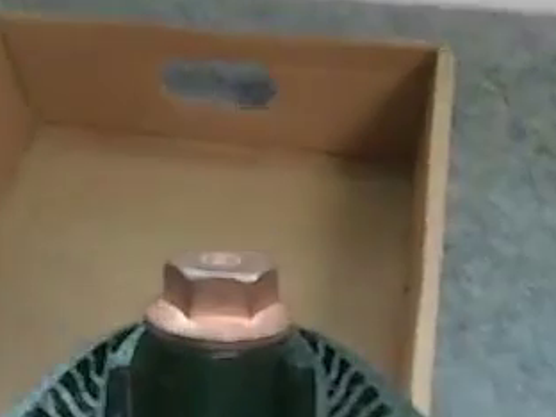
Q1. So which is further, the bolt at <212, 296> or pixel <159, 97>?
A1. pixel <159, 97>

